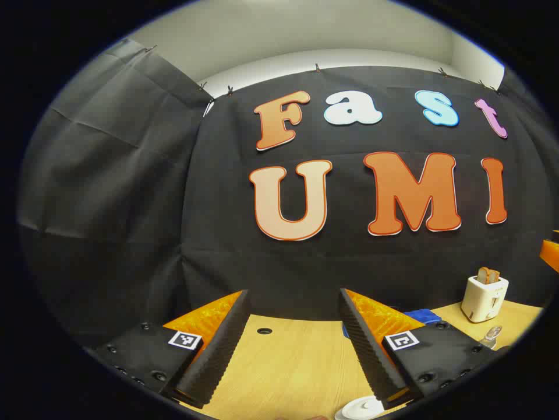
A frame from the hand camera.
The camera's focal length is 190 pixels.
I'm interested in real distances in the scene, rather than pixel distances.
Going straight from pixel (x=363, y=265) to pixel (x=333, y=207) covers twenty-five centimetres.
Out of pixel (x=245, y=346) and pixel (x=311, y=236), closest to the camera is pixel (x=245, y=346).
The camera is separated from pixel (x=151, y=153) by fifty-eight centimetres.
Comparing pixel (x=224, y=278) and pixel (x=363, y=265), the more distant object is pixel (x=224, y=278).
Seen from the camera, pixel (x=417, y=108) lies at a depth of fifty-two centimetres.
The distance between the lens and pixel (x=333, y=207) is sixty-two centimetres.
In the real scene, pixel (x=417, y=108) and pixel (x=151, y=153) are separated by one hundred twelve centimetres, point to point.
